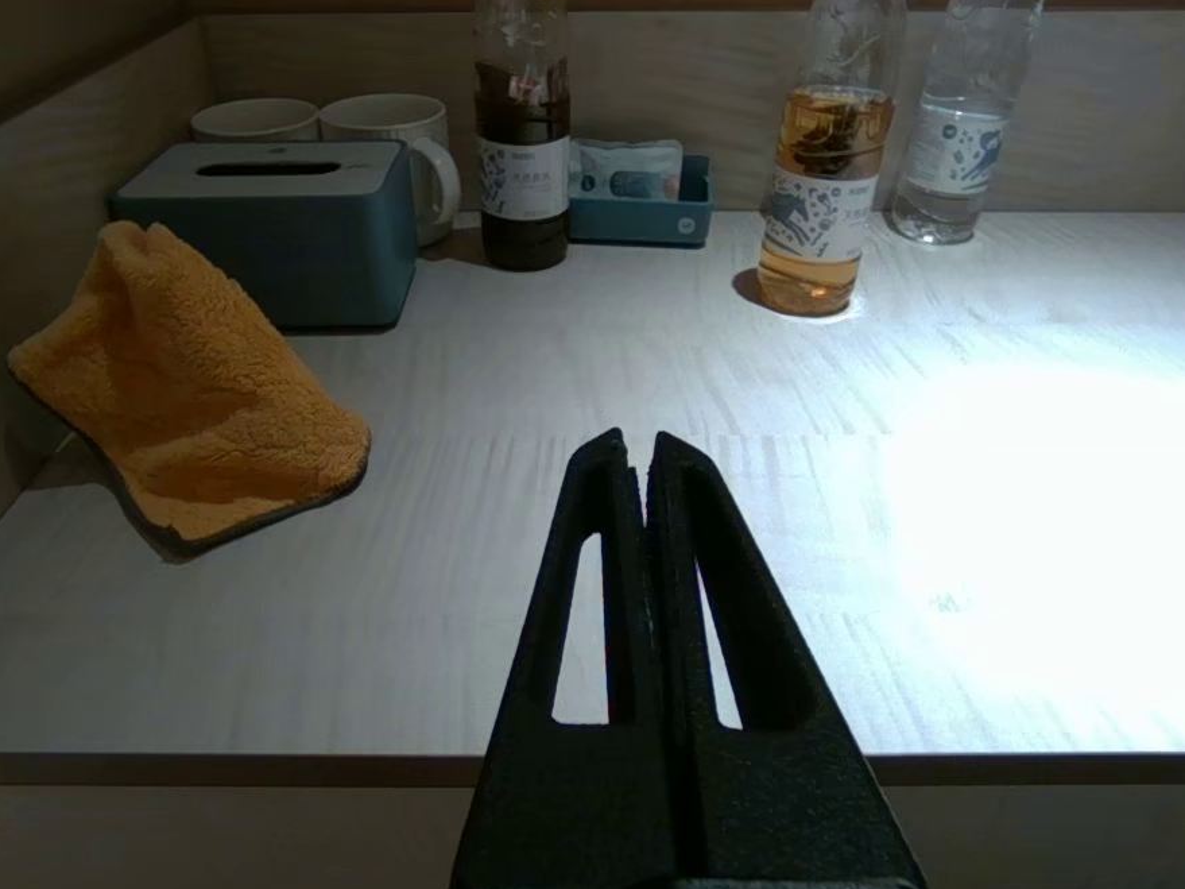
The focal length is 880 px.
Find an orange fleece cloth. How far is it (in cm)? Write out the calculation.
Location: (163, 367)
Endpoints: (79, 286), (289, 513)
Size in pixels = √((289 − 79)² + (513 − 286)²) = 309 px
Actual size ≈ 14.4 cm
Depth = focal length × actual size ÷ size in pixels = 880 × 14.4 ÷ 309 = 41.0 cm
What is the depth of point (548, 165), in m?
0.582
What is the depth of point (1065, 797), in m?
0.326
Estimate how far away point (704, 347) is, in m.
0.541
